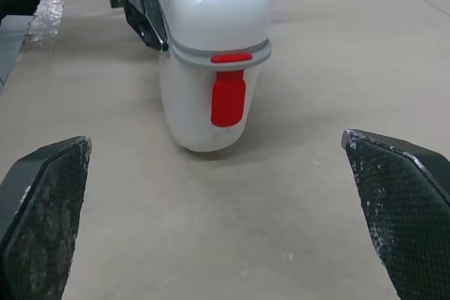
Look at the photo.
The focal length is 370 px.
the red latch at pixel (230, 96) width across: 0.014 metres
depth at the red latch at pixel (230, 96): 0.159 metres
